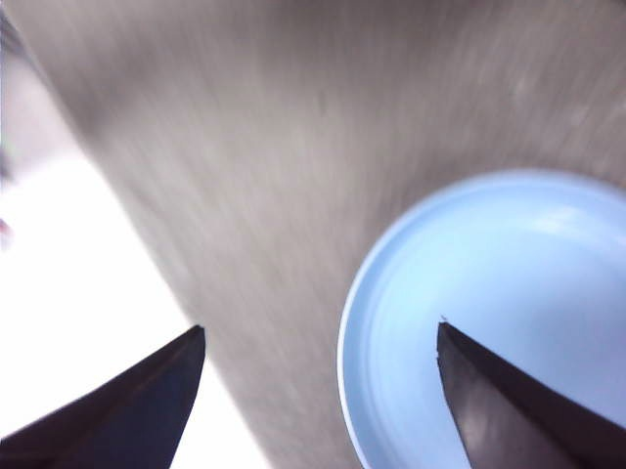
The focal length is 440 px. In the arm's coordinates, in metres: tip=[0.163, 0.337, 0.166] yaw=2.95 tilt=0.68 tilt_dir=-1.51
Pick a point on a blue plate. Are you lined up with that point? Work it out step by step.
Blue plate: pixel (512, 256)
Where the gripper would land, going straight down: (365, 350)
Offset right in the picture ≈ 0.083 m
Offset up in the picture ≈ 0.052 m
Picture right, in the arm's axes = (cos(yaw), sin(yaw)) = (cos(2.95), sin(2.95)) = (-0.982, 0.190)
Picture up, in the arm's axes = (-sin(yaw), cos(yaw)) = (-0.190, -0.982)
Move = offset right × picture right + offset up × picture up = 0.083 × (-0.982, 0.190) + 0.052 × (-0.190, -0.982) = (-0.091, -0.035) m
New position = tip + move = (0.163, 0.337) + (-0.091, -0.035) = (0.072, 0.302) m
Length of the move = √((-0.091)² + (-0.035)²) = 0.097 m
Lined up (within 0.02 m)? 0.097 ≥ 0.02, so no
